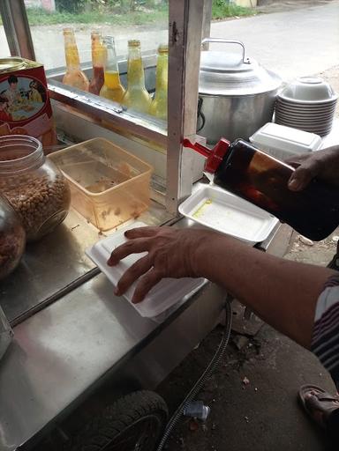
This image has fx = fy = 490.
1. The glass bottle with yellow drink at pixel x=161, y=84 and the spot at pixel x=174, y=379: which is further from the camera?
spot at pixel x=174, y=379
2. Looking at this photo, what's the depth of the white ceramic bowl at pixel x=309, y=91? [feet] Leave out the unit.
4.7
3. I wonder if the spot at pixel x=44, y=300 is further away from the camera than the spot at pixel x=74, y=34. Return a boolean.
False
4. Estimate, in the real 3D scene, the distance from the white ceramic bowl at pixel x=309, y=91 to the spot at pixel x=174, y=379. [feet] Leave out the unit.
3.3
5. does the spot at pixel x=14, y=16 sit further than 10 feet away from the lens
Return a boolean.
False
